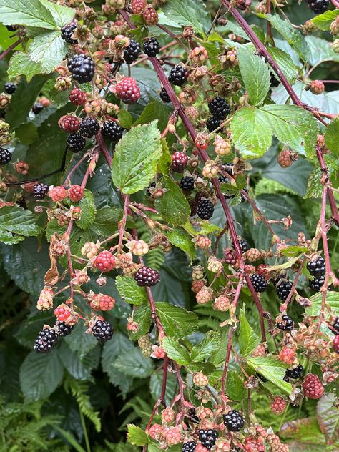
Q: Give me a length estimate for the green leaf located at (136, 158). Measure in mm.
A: I make the green leaf located at (136, 158) about 55 millimetres.
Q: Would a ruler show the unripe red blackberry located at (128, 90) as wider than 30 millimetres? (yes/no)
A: No.
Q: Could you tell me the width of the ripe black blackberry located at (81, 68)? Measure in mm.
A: About 20 millimetres across.
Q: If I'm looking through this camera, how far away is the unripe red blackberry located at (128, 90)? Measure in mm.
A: Maybe 530 millimetres.
